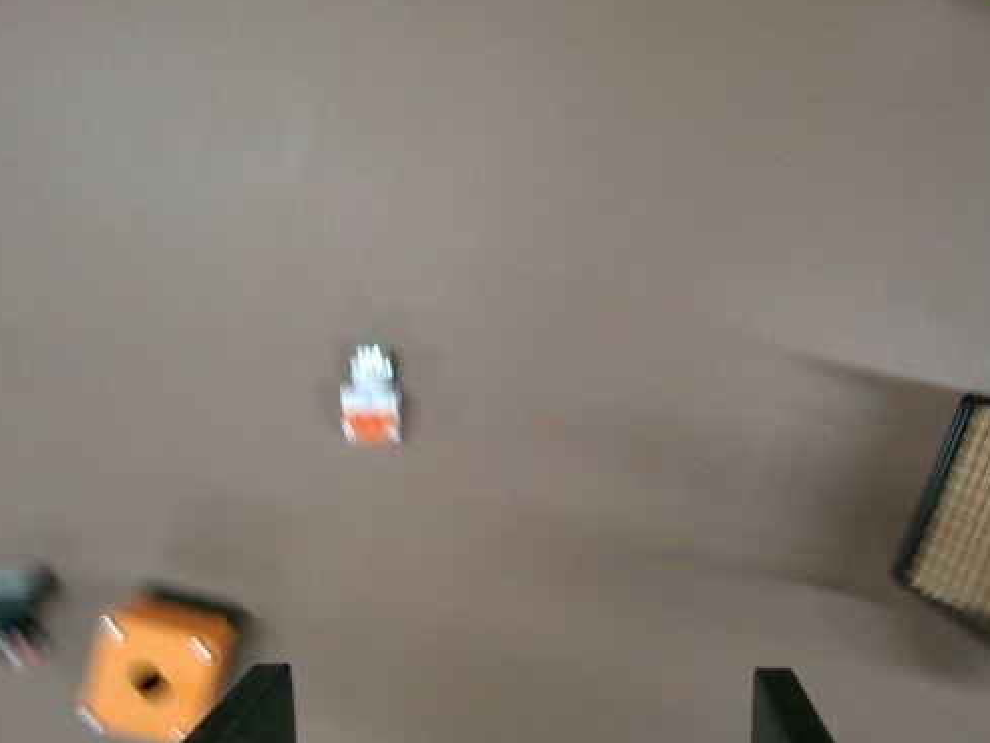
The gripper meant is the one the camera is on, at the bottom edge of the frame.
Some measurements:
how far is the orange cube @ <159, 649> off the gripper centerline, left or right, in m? Estimate: 0.260 m left.
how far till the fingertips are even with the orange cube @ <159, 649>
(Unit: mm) 334 mm in the pointing direction.
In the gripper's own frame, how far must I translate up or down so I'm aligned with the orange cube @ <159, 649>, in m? Shift 0.119 m down.
